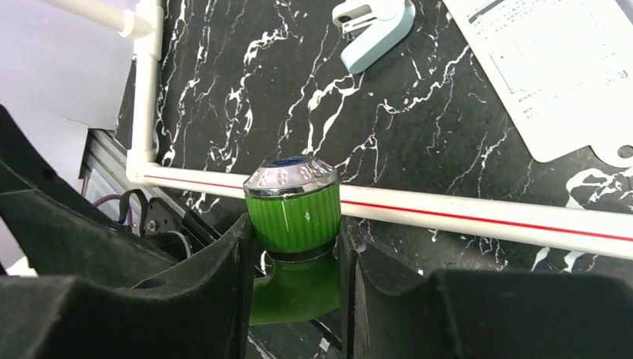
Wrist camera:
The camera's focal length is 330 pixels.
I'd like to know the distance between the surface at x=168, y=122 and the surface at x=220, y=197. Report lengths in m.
0.146m.
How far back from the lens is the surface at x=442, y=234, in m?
0.250m.
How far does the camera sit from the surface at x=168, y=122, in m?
0.451m.
